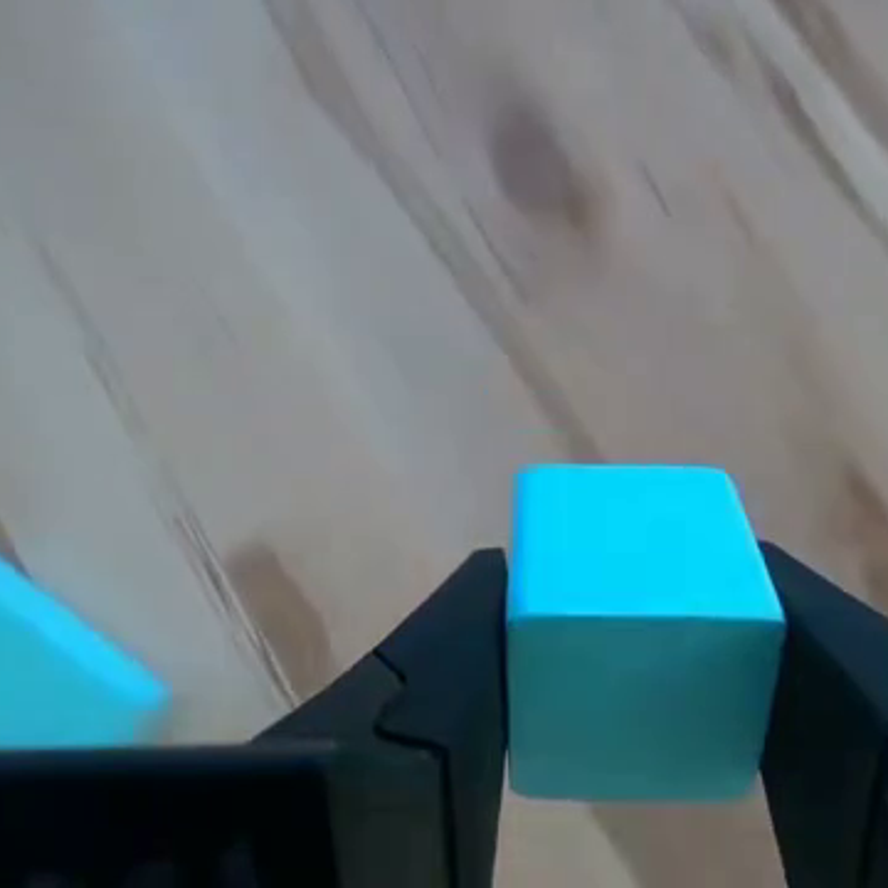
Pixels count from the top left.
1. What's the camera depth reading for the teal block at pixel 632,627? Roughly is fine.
8 centimetres
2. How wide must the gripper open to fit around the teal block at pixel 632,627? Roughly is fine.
3 centimetres
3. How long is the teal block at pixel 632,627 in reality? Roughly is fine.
4 centimetres
